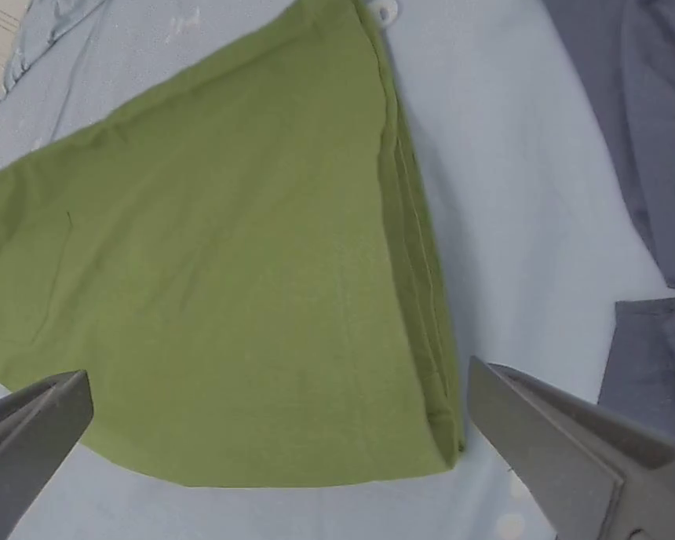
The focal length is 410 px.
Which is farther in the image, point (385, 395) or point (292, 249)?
point (292, 249)

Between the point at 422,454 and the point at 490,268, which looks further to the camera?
the point at 490,268

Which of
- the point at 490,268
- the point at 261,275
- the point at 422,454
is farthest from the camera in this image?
the point at 261,275

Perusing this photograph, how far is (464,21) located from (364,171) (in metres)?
0.099

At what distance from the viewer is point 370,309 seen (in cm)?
14.9

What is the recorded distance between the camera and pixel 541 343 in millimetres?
146

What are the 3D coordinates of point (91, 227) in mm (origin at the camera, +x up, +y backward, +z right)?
(27, -287, -194)

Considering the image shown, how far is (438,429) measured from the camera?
5.38 inches

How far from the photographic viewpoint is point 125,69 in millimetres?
393

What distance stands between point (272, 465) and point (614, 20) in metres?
0.229

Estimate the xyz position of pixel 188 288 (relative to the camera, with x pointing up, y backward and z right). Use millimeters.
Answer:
(-12, -224, -84)

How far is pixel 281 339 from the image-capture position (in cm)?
17.1

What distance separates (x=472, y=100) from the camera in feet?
0.572

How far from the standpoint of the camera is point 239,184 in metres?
0.226

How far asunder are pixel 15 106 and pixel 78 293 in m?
0.873

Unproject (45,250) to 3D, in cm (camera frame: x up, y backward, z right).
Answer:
(0.7, -31.4, -26.3)

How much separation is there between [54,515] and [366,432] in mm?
337

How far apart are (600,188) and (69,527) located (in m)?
0.421

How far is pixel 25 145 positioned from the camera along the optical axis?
0.576 meters

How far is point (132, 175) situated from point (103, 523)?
0.865 feet

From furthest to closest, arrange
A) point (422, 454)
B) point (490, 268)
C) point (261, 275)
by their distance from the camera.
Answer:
point (261, 275) → point (490, 268) → point (422, 454)

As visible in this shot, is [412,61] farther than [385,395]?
Yes

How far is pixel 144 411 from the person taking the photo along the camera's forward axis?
0.685ft
